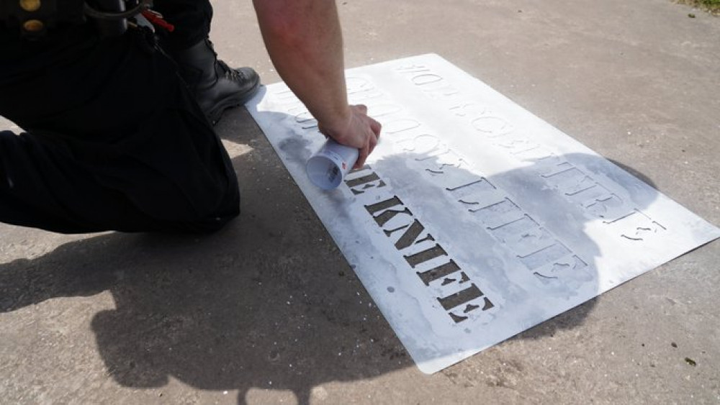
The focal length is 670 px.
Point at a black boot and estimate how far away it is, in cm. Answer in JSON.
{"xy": [214, 80], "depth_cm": 174.9}
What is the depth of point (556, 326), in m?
1.29
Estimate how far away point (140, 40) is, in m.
1.26
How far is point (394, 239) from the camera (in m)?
1.43
